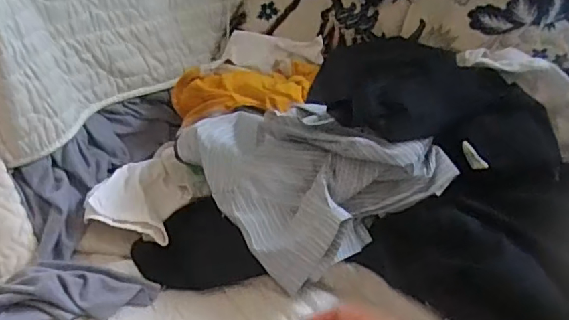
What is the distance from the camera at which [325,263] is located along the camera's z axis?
542 mm

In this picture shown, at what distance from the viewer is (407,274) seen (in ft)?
1.848

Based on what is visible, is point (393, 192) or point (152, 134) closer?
point (393, 192)

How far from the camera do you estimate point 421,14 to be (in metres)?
0.824

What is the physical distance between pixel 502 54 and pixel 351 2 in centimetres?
27.0

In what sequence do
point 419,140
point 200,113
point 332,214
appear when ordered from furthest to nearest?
point 200,113, point 419,140, point 332,214

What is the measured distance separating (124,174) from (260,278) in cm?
23.6

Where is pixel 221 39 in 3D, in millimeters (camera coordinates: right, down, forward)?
(-107, -203, 894)

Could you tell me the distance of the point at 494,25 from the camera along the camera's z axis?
758 mm

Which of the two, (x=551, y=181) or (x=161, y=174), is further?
(x=161, y=174)

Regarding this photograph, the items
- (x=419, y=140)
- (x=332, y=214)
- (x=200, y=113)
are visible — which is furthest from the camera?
(x=200, y=113)

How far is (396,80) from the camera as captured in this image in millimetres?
625

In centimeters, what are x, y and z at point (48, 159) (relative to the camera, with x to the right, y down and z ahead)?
(-30.0, 0.0, 67.2)

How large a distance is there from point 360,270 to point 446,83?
0.250 m

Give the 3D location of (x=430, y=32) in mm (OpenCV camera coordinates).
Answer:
(224, -195, 808)

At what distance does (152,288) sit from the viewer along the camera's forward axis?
580 millimetres

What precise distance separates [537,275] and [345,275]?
7.73 inches

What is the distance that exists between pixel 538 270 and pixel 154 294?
0.400 m

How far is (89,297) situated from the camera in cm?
54.8

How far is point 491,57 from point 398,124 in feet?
0.698

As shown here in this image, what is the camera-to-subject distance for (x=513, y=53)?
707mm

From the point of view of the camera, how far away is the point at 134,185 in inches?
26.60
